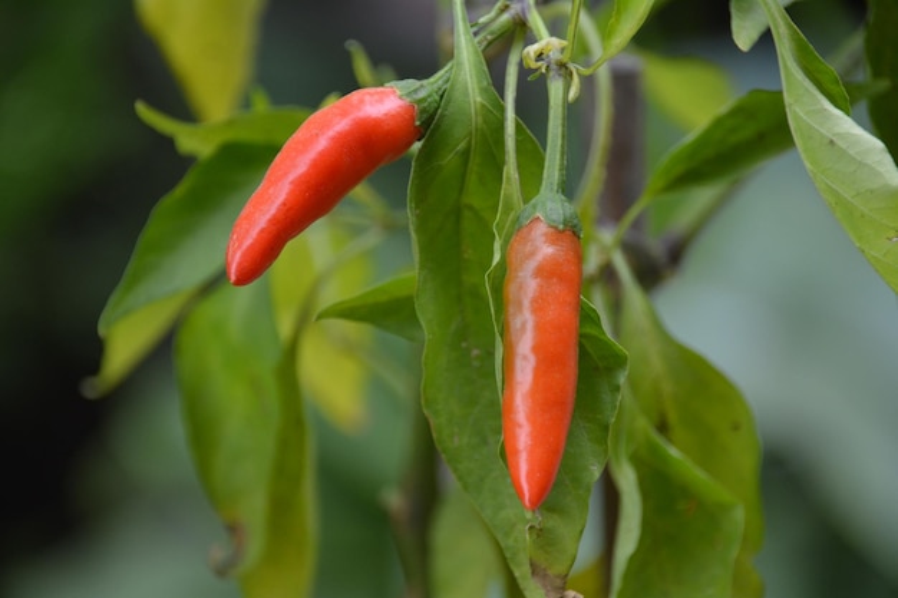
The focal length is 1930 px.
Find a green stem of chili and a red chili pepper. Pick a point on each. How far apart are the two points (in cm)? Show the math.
Green stem of chili: pixel (555, 128), depth ~ 35.5 cm
Red chili pepper: pixel (540, 354), depth ~ 34.2 cm
Difference in the image plane ~ 4.2 cm
Depth difference = 35.5 - 34.2 = 1.3 cm
Straight-line distance = sqrt(difference in the image plane**2 + depth difference**2) = sqrt(4.2**2 + 1.3**2) = 4.4 cm
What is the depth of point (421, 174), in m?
0.37
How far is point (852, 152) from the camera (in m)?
0.35
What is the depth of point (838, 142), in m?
0.35
